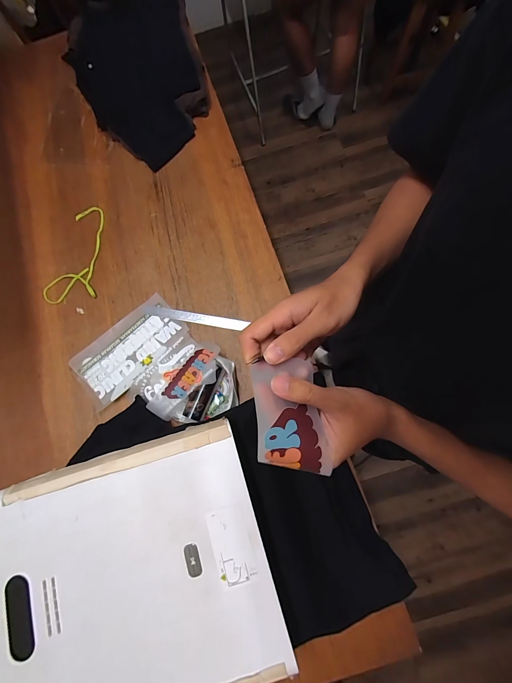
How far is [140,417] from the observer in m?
0.727

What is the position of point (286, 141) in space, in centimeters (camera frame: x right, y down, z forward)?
(19.0, -124.0, 183.3)

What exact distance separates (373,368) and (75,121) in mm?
1152

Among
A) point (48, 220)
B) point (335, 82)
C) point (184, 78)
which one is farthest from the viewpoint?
point (335, 82)

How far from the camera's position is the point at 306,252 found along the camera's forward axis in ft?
5.493

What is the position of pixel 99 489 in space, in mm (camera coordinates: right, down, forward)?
(-283, 268, 535)

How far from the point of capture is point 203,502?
20.50 inches

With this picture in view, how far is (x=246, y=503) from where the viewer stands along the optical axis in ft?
1.678

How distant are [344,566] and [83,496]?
1.732 feet

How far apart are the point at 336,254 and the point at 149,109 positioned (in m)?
1.050

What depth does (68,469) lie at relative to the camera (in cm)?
55.8

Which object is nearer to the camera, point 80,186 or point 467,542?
point 80,186

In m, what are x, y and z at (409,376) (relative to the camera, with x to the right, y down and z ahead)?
(0.252, 0.057, 0.486)

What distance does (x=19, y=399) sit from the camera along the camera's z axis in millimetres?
757

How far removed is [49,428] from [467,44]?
3.193ft

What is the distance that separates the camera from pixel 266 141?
6.102ft

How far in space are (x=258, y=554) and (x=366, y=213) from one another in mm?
1753

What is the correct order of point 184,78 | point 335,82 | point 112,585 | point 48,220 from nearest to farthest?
point 112,585
point 48,220
point 184,78
point 335,82

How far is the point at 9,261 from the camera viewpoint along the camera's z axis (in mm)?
881

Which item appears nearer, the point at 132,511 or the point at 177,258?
the point at 132,511

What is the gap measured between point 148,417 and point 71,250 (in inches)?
20.94

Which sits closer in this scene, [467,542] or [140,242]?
[140,242]

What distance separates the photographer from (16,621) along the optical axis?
0.498m
